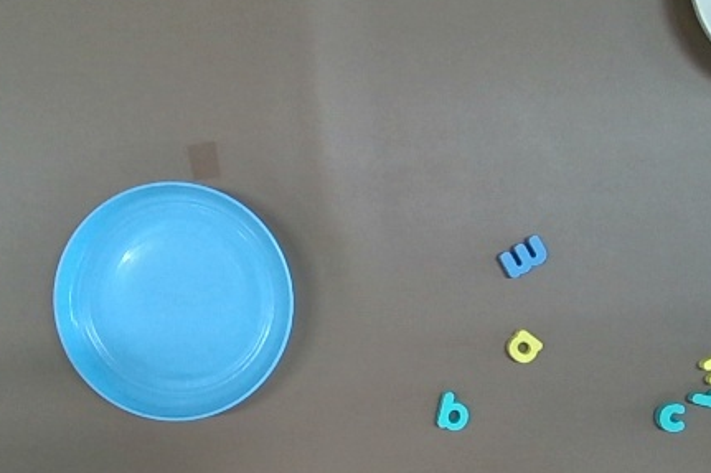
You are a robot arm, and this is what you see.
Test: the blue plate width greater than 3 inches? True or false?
True
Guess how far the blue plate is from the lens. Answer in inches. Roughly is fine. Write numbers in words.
Twenty-one inches
